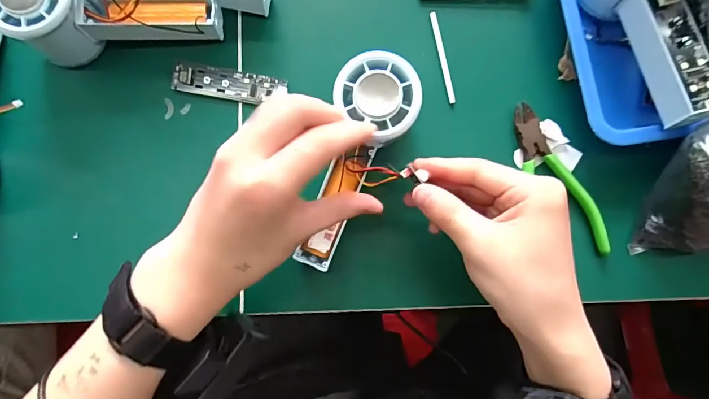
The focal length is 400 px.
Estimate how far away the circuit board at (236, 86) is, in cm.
32.0
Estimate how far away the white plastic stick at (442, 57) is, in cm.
32.2
